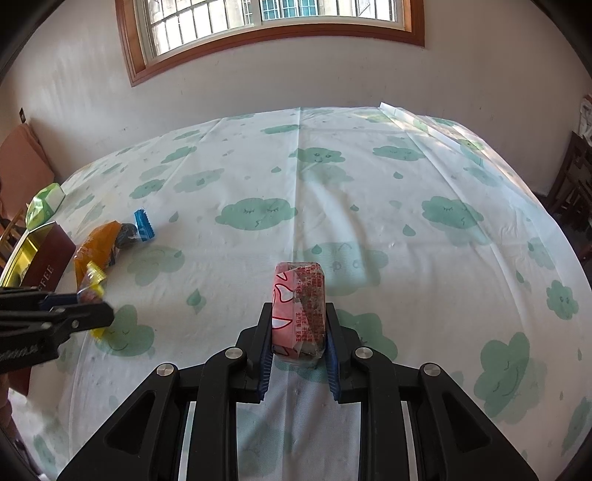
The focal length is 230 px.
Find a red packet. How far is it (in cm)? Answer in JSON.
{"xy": [299, 283], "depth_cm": 10.2}
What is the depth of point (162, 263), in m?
0.164
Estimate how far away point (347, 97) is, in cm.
88.5
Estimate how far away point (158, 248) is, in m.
0.178
